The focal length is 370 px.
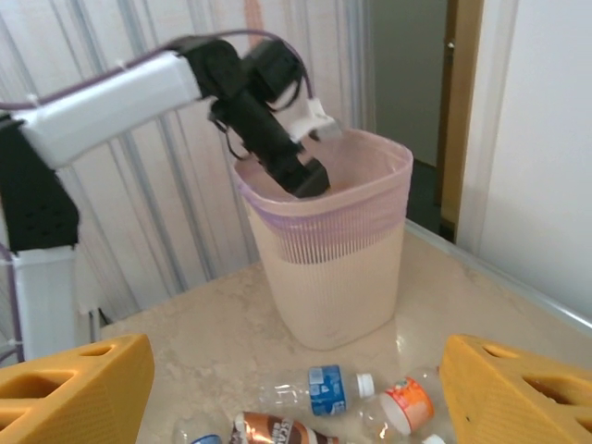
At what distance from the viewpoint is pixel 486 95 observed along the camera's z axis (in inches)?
27.65

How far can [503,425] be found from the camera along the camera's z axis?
67mm

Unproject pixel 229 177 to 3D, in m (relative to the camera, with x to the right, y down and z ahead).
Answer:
(-0.144, -0.096, 0.823)

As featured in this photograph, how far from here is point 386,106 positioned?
9.965 ft

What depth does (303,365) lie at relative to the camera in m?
0.599

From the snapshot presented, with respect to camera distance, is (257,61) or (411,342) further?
(411,342)

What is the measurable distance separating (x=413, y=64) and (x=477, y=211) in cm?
214.6

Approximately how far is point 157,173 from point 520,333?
72.5 cm

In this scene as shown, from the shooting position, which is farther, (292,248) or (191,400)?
(191,400)

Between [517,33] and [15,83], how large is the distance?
83.3cm

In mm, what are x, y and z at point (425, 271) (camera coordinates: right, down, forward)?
(273, 107, 755)

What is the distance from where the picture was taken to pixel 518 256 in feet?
2.498

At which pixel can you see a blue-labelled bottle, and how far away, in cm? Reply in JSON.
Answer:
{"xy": [324, 388], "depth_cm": 49.2}

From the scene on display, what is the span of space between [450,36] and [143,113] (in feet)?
6.771

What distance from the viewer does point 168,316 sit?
0.743 m

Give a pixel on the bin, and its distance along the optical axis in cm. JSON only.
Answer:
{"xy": [328, 254], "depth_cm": 50.3}

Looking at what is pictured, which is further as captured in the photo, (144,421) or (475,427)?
(144,421)

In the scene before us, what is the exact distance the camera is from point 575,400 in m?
0.068

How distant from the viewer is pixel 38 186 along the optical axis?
35.0 centimetres
